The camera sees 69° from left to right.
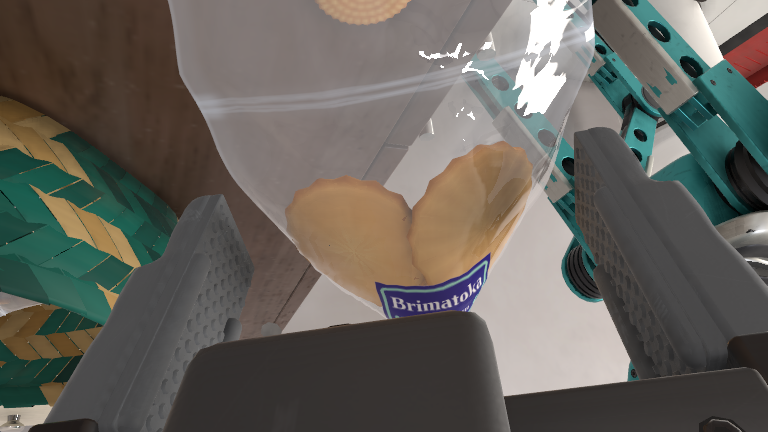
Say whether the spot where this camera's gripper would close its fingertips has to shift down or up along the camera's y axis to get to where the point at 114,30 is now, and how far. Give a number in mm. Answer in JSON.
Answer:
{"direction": "up", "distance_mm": 77}

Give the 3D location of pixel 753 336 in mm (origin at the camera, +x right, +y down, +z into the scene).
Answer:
(53, 17, 81)

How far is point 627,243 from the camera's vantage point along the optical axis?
10.7 cm

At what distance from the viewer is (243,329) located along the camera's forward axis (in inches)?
27.34

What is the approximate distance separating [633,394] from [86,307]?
0.244 m

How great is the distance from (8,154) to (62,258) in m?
0.052

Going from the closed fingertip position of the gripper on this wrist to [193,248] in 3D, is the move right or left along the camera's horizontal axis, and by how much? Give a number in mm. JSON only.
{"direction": "left", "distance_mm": 51}

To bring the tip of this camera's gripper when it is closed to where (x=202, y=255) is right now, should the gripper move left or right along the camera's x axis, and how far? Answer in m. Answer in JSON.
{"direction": "left", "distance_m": 0.048}

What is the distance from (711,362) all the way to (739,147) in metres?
0.574

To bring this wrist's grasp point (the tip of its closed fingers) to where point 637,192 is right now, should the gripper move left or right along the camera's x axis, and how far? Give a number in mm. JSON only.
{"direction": "right", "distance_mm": 48}

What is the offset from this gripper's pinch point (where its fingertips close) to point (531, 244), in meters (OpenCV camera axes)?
(0.327, 0.067, 1.106)

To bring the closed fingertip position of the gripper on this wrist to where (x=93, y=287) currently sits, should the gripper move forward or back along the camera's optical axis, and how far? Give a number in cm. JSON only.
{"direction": "forward", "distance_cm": 9.9}

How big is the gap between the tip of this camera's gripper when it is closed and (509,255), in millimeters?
1108

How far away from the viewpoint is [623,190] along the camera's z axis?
4.70 inches

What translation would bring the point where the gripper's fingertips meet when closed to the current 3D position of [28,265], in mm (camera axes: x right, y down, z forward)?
(-151, 23, 72)

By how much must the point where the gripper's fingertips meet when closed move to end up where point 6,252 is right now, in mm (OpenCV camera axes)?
(-157, 18, 69)

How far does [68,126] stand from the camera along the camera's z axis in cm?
30.1

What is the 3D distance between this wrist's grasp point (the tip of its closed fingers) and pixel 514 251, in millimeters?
1120

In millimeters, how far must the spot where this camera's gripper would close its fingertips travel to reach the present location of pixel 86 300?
171

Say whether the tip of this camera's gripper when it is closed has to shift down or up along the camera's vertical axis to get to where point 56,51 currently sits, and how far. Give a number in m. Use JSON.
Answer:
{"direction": "up", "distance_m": 0.071}
